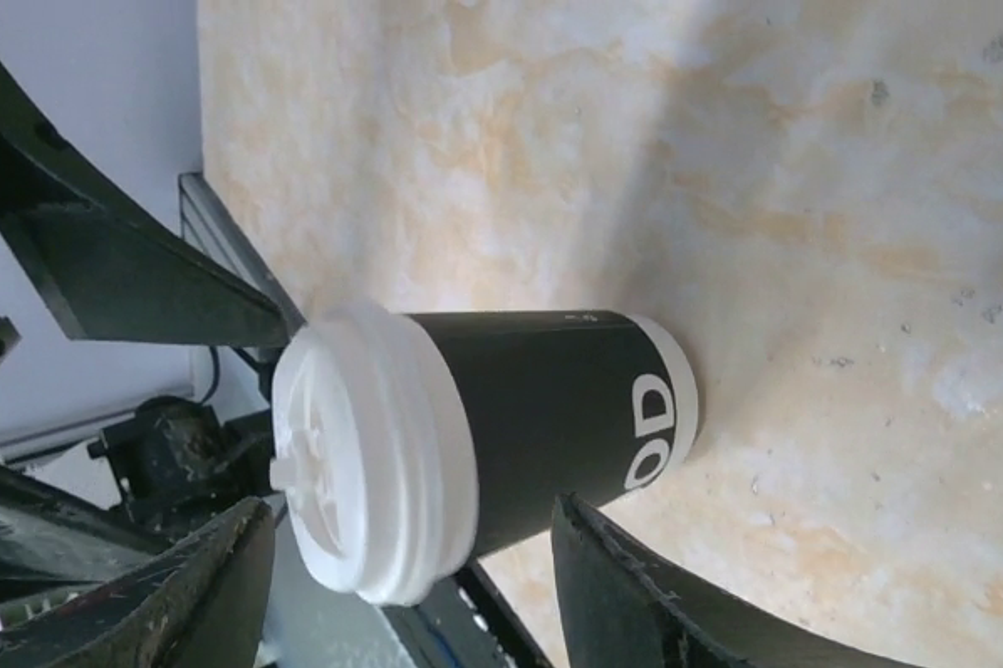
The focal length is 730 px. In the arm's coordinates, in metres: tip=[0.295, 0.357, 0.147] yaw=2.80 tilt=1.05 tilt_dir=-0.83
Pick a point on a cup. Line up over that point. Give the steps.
Cup: at (458, 415)
Where the gripper would land: (786, 373)
Error right in the picture ≈ -0.024 m
Error up in the picture ≈ 0.003 m
Picture right, in the arm's axes = (cos(yaw), sin(yaw)) = (cos(2.80), sin(2.80)) = (-0.942, 0.335)
Picture up, in the arm's axes = (-sin(yaw), cos(yaw)) = (-0.335, -0.942)
Move = error right × picture right + error up × picture up = -0.024 × (-0.942, 0.335) + 0.003 × (-0.335, -0.942) = (0.022, -0.011) m
New position = tip + move = (0.295, 0.357) + (0.022, -0.011) = (0.317, 0.346) m
Length of the move = √(0.022² + (-0.011)²) = 0.025 m
Lined up already (within 0.02 m)? 0.025 ≥ 0.02, so no
